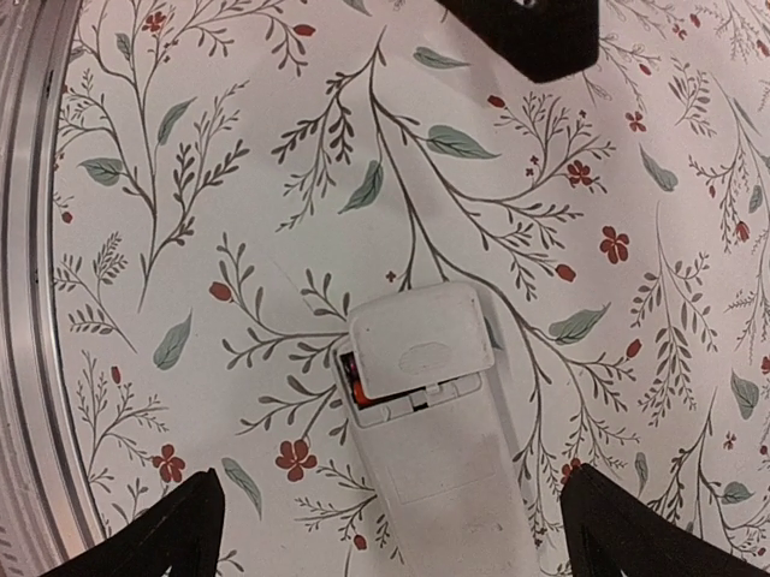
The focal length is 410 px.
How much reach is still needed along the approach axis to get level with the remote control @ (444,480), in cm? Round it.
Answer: Along the gripper's pointing direction, the remote control @ (444,480) lies ahead of the fingertips by 4 cm.
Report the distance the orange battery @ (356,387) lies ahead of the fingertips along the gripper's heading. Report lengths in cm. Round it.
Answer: The approach depth from the fingertips to the orange battery @ (356,387) is about 6 cm.
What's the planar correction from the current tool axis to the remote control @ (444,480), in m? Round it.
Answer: In the gripper's frame, pointing the fingers straight at the remote control @ (444,480) calls for a shift of 0.02 m right and 0.04 m down.
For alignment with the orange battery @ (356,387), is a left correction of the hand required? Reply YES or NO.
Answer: YES
